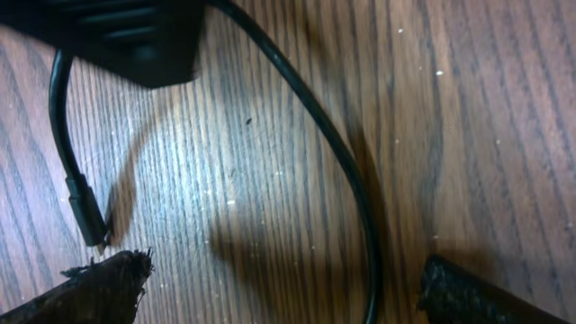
**Report the small connector @ <83, 199>'s offset above or below the gripper's aim line in the tool frame. (Unit: millimeters)**
Up: 6 millimeters.

**Sideways distance, fingertips to the small connector @ <83, 199> (millimeters)?**
Left: 85 millimeters.

**How far ahead, along the approach direction, is the small connector @ <83, 199> from the gripper fingers (millimeters)?**
32 millimeters.

